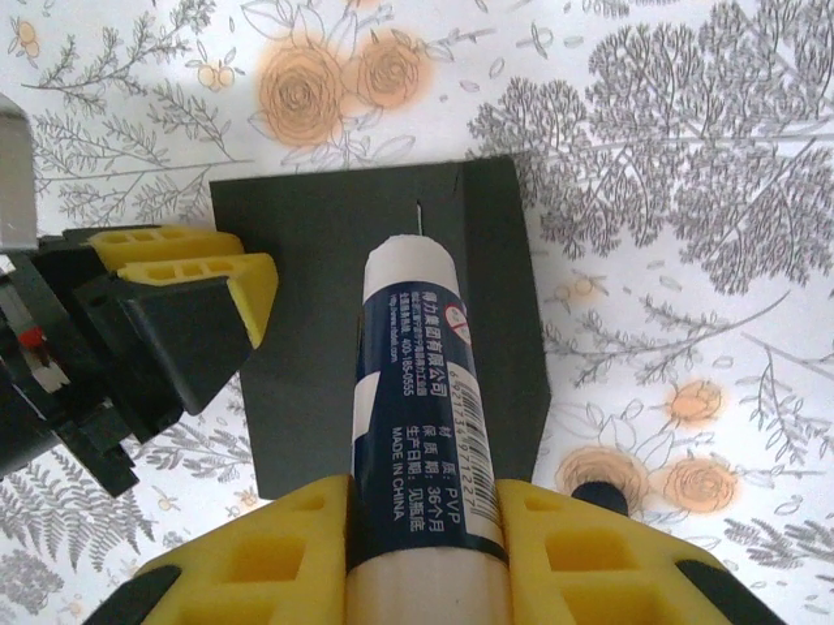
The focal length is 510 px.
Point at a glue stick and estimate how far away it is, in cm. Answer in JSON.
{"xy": [426, 556], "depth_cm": 6.9}
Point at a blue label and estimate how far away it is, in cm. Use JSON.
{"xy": [421, 448], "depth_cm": 8.1}
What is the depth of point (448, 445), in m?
0.082
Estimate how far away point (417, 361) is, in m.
0.094
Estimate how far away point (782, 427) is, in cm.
20.4
